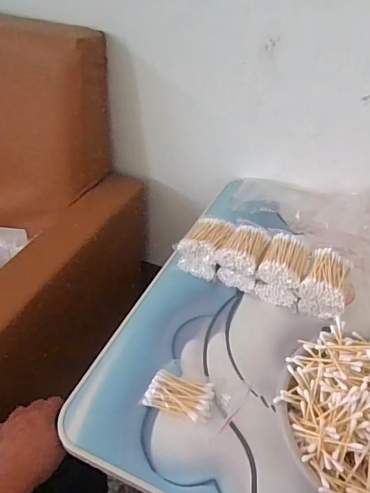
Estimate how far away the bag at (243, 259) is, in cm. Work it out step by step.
Opposite edges: (250, 225), (229, 286)
Actual size ≈ 9.6 cm
Apparent size = √((250 − 229)² + (286 − 225)²) = 65 px
Focal length ≈ 400 px
Distance = focal length × actual size ÷ apparent size = 400 × 9.6 ÷ 65 = 59.1 cm
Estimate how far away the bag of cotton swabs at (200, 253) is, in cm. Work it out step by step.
Opposite edges: (216, 218), (192, 275)
Actual size ≈ 9.5 cm
Apparent size = √((216 − 192)² + (275 − 218)²) = 62 px
Distance = focal length × actual size ÷ apparent size = 400 × 9.5 ÷ 62 = 61.3 cm
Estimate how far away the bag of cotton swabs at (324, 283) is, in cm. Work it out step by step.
Opposite edges: (324, 247), (324, 319)
Actual size ≈ 9.9 cm
Apparent size = 319 − 247 = 72 px
Distance = focal length × actual size ÷ apparent size = 400 × 9.9 ÷ 72 = 55.0 cm
